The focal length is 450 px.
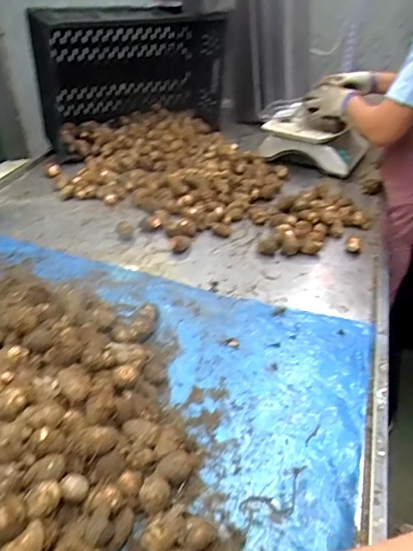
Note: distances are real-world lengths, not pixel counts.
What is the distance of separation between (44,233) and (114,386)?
0.587 m

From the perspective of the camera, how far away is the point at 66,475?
55.8 cm

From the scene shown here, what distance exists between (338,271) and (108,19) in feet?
3.404

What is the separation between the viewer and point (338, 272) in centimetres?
98.5

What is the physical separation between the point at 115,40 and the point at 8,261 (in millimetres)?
835

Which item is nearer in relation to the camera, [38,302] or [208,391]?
[208,391]

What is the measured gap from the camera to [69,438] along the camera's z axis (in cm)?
58.1

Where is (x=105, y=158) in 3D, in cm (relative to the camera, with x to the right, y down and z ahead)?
(-31.7, -36.6, 140.9)

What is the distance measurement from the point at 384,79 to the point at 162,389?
909mm

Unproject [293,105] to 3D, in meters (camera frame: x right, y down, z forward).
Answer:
(0.254, -0.494, 1.319)

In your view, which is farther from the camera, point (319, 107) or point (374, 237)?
point (319, 107)

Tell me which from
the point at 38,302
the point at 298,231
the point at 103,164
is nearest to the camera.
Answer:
the point at 38,302

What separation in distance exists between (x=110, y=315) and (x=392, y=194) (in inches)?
29.32

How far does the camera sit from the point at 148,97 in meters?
1.599

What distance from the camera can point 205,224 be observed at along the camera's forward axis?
1.121 m

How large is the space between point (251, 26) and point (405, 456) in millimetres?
1496

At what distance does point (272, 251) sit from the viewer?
1.034 meters

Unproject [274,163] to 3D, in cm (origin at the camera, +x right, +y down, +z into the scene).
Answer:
(20.5, -34.2, 137.3)

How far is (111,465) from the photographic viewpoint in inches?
23.32

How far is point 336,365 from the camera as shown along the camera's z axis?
77.0cm

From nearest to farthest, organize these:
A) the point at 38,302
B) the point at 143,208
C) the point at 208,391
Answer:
the point at 208,391 < the point at 38,302 < the point at 143,208

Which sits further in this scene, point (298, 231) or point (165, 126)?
point (165, 126)

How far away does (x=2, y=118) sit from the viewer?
7.188ft
